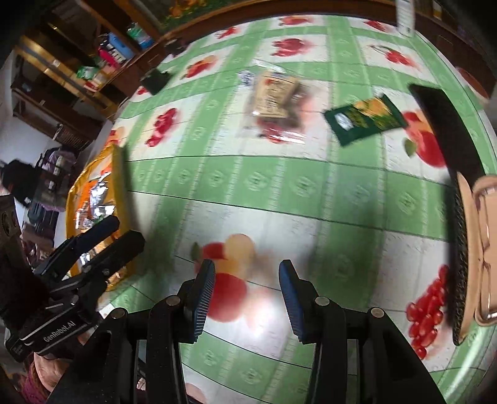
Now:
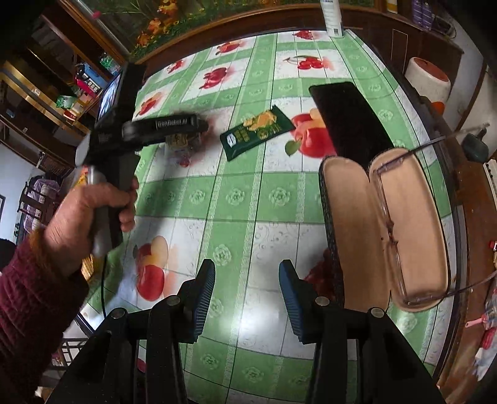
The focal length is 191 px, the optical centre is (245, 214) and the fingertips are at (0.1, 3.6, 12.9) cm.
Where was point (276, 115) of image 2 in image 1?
[387, 105]
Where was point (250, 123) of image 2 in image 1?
[362, 107]
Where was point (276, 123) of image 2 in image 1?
[392, 115]
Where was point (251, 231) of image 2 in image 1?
[379, 241]
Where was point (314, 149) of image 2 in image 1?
[429, 156]
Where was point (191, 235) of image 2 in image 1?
[296, 238]
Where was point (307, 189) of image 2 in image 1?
[429, 199]
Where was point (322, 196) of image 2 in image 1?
[457, 214]
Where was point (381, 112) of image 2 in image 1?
[470, 130]
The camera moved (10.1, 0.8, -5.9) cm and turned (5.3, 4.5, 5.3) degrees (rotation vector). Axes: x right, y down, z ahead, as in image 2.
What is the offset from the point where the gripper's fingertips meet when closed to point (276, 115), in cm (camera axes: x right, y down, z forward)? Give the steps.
Match in image 1: (387, 105)
Lens distortion: too large to triangulate
Depth by eye ≈ 22.9 cm
Right of the camera ≈ 4.1 cm
Down from the camera ≈ -13.3 cm
Offset = (right, down, depth) − fingertips = (4.1, -13.3, 22.9) − (0.1, 3.6, 12.9) = (4.0, -16.9, 10.0) cm
Between the fingers? no
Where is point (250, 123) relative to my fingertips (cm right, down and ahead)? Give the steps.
Match in image 1: (362, 107)
Lens distortion: too large to triangulate
Depth by eye ≈ 23.8 cm
Right of the camera ≈ 0.6 cm
Down from the camera ≈ -12.3 cm
Offset = (right, down, depth) − fingertips = (0.6, -12.3, 23.8) − (0.1, 3.6, 12.9) = (0.5, -15.9, 10.9) cm
Between the fingers? no
